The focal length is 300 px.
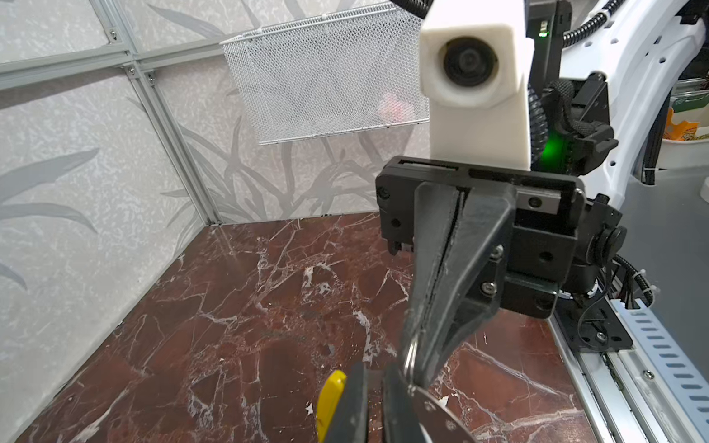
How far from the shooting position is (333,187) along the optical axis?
2.547ft

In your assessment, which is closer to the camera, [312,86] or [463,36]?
[463,36]

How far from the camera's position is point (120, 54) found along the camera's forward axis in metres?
0.621

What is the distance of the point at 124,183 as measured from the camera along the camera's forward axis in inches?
25.67

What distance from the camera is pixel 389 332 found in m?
0.447

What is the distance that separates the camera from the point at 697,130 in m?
0.541

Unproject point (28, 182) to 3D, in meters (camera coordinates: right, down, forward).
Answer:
(-0.504, -0.058, 0.507)

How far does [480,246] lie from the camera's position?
121mm

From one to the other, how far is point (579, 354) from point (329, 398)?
1.288ft

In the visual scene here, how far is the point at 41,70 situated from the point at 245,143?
33.8cm

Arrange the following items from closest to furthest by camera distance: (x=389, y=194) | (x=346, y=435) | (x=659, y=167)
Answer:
1. (x=346, y=435)
2. (x=389, y=194)
3. (x=659, y=167)

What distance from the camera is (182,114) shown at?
72.5 centimetres

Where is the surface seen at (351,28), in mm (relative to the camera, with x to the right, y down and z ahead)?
(-5, -325, 533)

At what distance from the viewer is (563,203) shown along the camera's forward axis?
13.8 centimetres

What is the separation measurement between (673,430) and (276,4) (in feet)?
2.618

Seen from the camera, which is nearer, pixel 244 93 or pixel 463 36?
pixel 463 36

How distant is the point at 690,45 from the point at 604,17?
0.118 metres

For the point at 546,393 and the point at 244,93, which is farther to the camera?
the point at 244,93

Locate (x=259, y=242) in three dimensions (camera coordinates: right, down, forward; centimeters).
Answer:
(-20.8, 4.2, 69.9)

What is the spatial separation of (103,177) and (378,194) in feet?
2.179

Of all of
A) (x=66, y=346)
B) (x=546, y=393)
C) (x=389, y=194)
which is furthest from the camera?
(x=66, y=346)

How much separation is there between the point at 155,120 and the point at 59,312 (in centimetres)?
39.5

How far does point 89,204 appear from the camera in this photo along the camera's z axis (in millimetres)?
589
